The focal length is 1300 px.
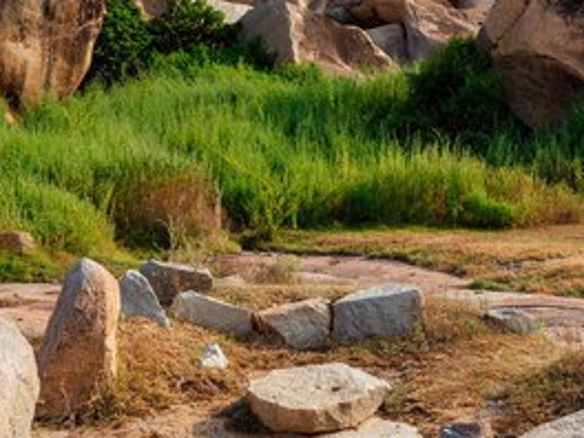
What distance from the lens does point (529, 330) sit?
5510 mm

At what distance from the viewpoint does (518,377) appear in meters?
4.79

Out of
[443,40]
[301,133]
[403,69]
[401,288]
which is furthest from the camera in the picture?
[443,40]

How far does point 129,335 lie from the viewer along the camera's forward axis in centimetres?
495

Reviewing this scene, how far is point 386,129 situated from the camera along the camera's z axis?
12279mm

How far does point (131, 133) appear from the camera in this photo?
33.6ft

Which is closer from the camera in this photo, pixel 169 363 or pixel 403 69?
pixel 169 363

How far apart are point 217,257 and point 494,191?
290 cm

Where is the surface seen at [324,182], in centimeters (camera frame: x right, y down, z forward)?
(25, -29, 1014)

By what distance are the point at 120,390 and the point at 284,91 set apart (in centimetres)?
845

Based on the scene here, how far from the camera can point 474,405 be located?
4.63m

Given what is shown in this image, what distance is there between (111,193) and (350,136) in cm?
353

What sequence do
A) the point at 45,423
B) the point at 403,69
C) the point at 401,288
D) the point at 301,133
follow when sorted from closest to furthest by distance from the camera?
1. the point at 45,423
2. the point at 401,288
3. the point at 301,133
4. the point at 403,69

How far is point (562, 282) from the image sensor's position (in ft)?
22.9

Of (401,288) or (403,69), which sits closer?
(401,288)

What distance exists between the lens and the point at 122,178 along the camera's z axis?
29.8ft

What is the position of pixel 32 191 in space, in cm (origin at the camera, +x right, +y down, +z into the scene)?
(-163, -17, 813)

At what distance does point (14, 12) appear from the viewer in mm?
11035

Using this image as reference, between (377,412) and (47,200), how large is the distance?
13.2ft

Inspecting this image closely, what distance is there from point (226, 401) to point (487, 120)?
810cm

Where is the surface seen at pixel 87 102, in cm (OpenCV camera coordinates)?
(-183, -104, 1165)

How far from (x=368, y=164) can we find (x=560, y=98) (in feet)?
7.74
